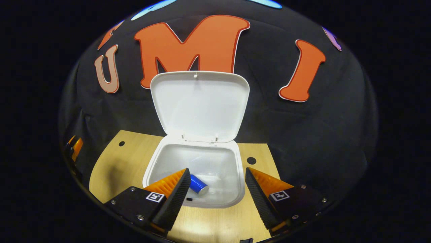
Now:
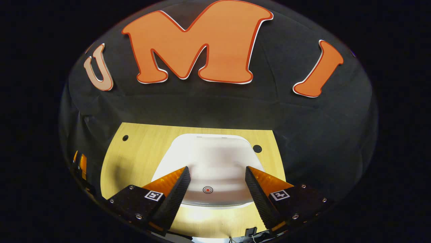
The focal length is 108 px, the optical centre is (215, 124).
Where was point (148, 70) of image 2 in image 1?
[151, 76]
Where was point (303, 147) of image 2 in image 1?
[300, 157]
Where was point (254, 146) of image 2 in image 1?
[248, 158]
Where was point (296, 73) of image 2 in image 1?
[279, 76]
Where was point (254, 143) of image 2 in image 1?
[248, 155]
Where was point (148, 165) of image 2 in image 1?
[139, 171]
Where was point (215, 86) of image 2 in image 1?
hidden
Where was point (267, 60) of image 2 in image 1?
[249, 67]
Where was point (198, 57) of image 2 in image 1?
[191, 66]
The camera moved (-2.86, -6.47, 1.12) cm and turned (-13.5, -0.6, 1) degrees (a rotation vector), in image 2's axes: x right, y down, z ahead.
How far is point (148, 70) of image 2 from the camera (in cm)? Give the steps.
In image 1: (151, 76)
Lens distortion: too large to triangulate
Estimated depth: about 22.1 cm
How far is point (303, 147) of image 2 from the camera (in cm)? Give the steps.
In image 1: (300, 157)
Lens distortion: too large to triangulate
Estimated depth: about 53.8 cm
